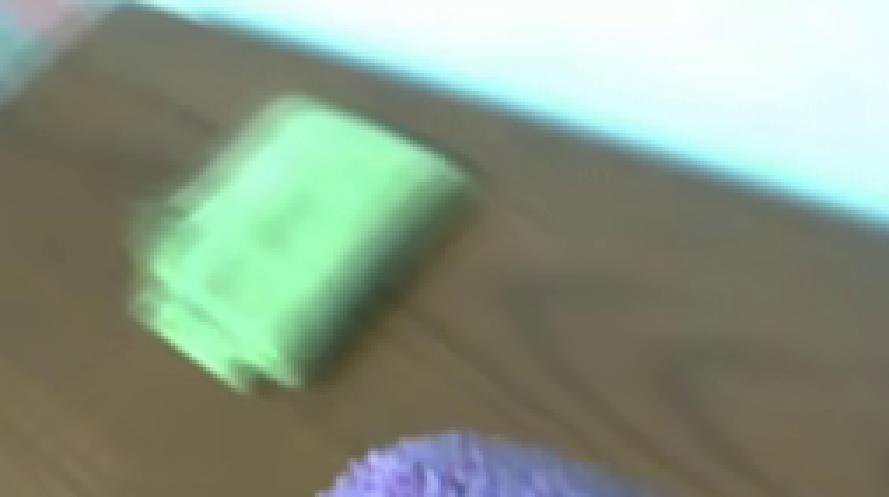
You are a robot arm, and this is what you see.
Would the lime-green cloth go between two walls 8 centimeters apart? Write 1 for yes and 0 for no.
0
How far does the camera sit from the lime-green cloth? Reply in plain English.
Approximately 58 centimeters.
